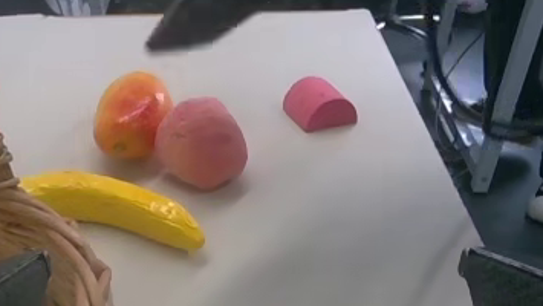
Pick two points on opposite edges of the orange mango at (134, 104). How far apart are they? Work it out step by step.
Real size ≈ 7.8 cm
Edges: (114, 158), (147, 72)
Size in the image = √((147 − 114)² + (158 − 72)²) = 92 px
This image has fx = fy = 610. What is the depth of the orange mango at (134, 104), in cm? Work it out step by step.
Distance = focal length × real size / size in the image = 610 × 7.8 / 92 = 51.7 cm
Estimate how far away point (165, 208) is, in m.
0.389
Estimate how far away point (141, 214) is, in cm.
39.6
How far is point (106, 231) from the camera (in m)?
0.424
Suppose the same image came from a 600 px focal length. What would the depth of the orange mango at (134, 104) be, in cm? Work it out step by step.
Distance = focal length × real size / size in the image = 600 × 7.8 / 92 = 50.9 cm
